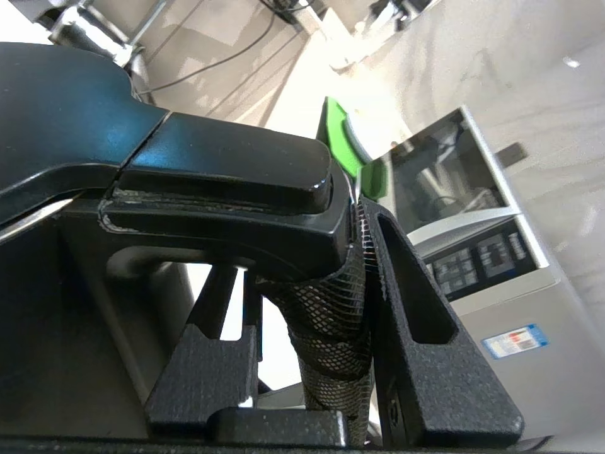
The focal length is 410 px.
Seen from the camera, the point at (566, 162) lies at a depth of 1.06 m.
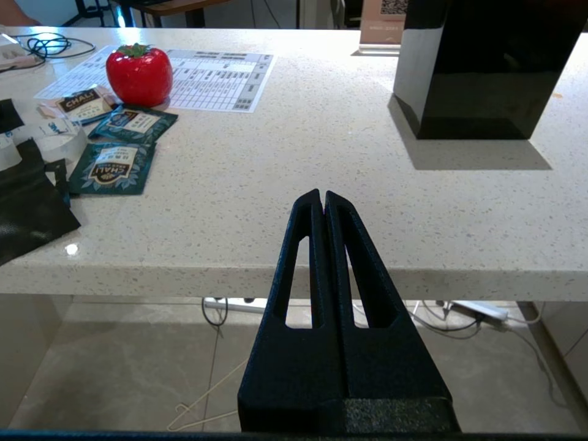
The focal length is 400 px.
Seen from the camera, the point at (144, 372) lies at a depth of 1.15 m.
